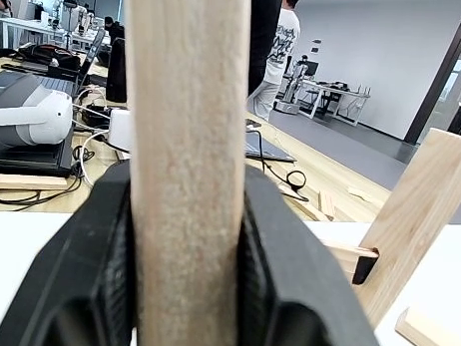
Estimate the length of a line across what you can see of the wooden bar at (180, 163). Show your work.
True span ≈ 2.4 cm
Endpoints: (131, 163), (243, 163)
Apparent span = 243 - 131 = 112 px
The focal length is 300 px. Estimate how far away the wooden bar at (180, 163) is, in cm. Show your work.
Depth = focal length · true span / apparent span = 300 · 2.4 / 112 = 6.4 cm
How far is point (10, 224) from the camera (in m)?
0.365
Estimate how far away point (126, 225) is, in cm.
6.5
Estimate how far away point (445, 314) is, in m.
0.393
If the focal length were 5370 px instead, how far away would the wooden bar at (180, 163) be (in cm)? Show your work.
Depth = focal length · true span / apparent span = 5370 · 2.4 / 112 = 115.1 cm
